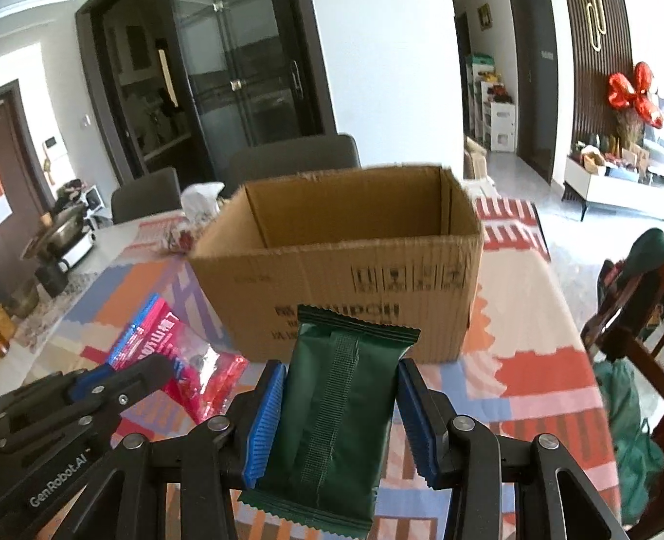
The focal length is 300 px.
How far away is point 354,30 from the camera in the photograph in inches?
39.00

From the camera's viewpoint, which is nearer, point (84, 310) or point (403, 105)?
point (84, 310)

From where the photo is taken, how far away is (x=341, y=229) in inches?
13.99

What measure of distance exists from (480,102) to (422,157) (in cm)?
271.9

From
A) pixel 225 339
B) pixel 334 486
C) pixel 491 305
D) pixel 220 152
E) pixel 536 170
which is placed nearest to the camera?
pixel 334 486

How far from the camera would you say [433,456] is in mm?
63

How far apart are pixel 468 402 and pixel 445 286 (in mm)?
120

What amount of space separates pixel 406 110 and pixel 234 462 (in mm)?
1415

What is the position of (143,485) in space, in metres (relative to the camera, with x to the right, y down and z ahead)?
(-0.046, 0.050, 0.047)

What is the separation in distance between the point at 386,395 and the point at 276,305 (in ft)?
0.518

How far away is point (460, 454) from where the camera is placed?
0.062 meters

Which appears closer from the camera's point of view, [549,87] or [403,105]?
[403,105]

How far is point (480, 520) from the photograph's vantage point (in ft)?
0.124

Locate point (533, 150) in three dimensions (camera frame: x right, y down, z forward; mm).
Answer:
(2135, -1315, 2490)

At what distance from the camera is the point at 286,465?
8.6 cm

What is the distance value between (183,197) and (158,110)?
2.888m

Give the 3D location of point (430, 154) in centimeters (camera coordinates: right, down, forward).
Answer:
(46.3, -55.4, 130.3)

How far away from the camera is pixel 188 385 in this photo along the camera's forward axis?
5.81 inches

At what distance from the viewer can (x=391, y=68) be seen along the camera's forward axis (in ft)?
3.549

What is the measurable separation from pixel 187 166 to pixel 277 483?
2.825 meters

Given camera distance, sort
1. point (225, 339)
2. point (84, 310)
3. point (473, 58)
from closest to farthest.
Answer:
point (225, 339) < point (84, 310) < point (473, 58)

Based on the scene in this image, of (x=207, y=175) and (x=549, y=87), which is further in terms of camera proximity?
(x=549, y=87)

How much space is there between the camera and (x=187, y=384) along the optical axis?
0.147 meters
